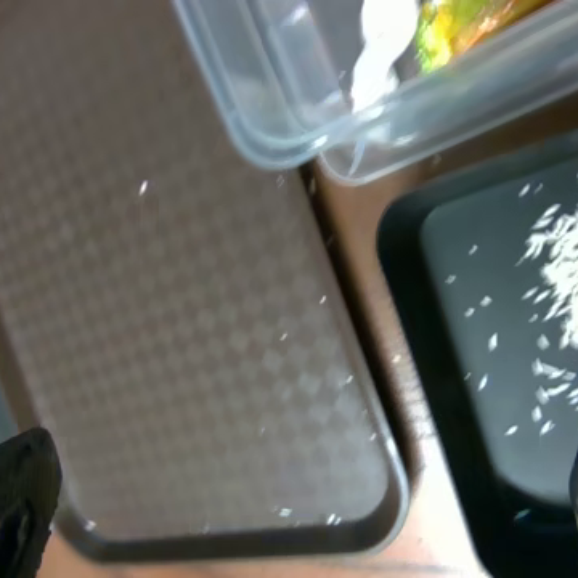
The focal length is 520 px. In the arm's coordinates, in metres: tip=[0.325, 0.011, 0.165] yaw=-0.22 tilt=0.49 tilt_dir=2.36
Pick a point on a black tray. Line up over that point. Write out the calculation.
Black tray: at (453, 232)
Spot straight below the gripper: (458, 304)
Offset right in the picture ~ -0.004 m
Offset up in the picture ~ 0.034 m
Picture right, in the arm's axes = (cos(yaw), sin(yaw)) = (cos(-0.22), sin(-0.22)) = (0.976, -0.218)
Picture up, in the arm's axes = (-sin(yaw), cos(yaw)) = (0.218, 0.976)
Move = offset right * picture right + offset up * picture up = -0.004 * (0.976, -0.218) + 0.034 * (0.218, 0.976) = (0.004, 0.034) m
Target = tip + move = (0.325, 0.011) + (0.004, 0.034) = (0.329, 0.045) m
Distance to move = sqrt(0.004**2 + 0.034**2) = 0.034 m
Lined up before the move (within 0.02 m)? 0.034 >= 0.02, so no
